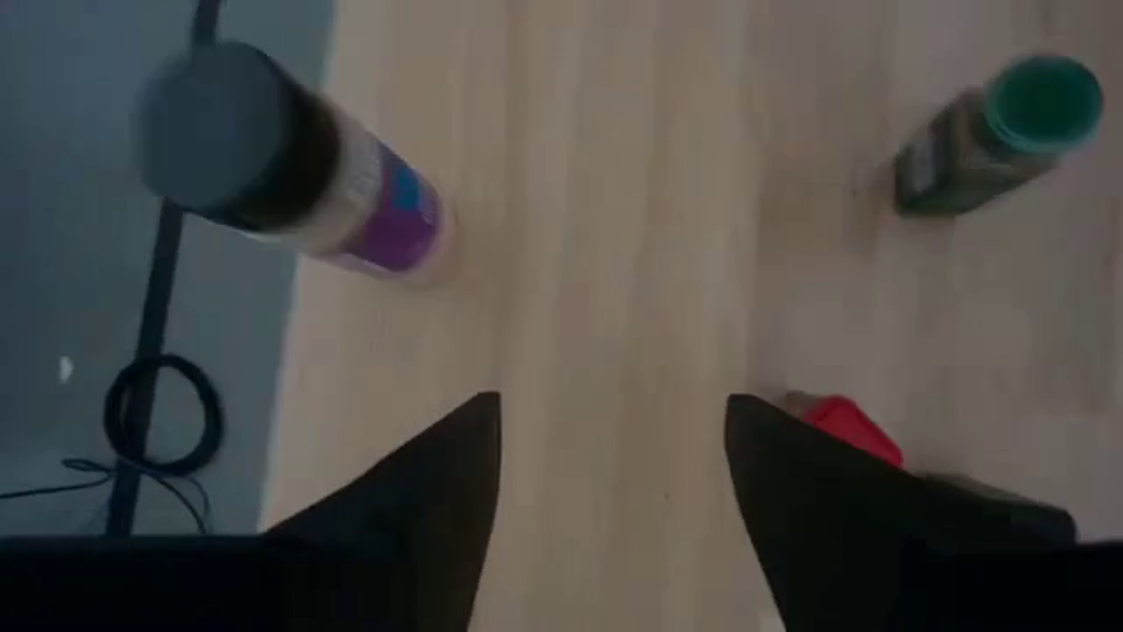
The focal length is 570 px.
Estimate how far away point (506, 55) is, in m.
0.25
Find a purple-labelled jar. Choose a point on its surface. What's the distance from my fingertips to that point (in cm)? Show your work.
Where the fingertips would meet: at (618, 421), depth ≈ 11.0 cm
Purple-labelled jar: at (258, 158), depth ≈ 13.4 cm
Forward = object depth - fingertip depth = 13.4 - 11.0 = 2.4 cm
Right of the fingertips ≈ -8.3 cm
Down from the fingertips ≈ -5.8 cm
Total distance = sqrt(forward^2 + right^2 + down^2) = sqrt(2.4^2 + (-8.3)^2 + (-5.8)^2) = 10.4 cm
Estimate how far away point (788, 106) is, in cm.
37.4
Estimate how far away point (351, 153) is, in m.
0.16
